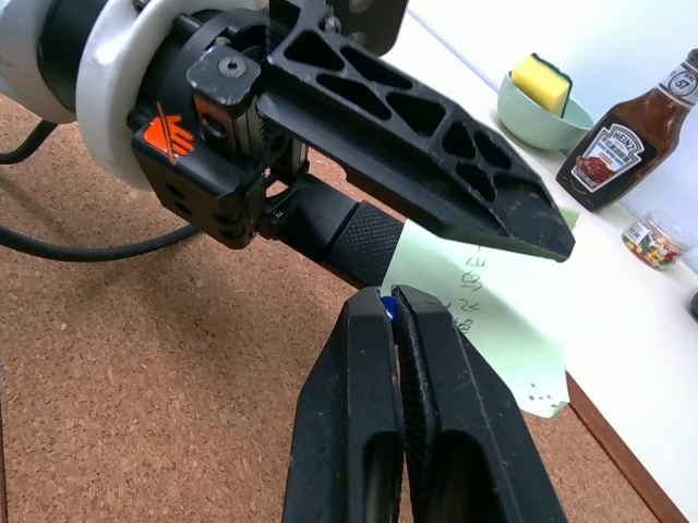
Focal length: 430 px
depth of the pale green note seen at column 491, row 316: 0.111 m
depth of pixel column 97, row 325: 0.192 m
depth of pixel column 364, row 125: 0.092 m
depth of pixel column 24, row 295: 0.188 m
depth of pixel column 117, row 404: 0.174 m
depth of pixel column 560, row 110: 0.596 m
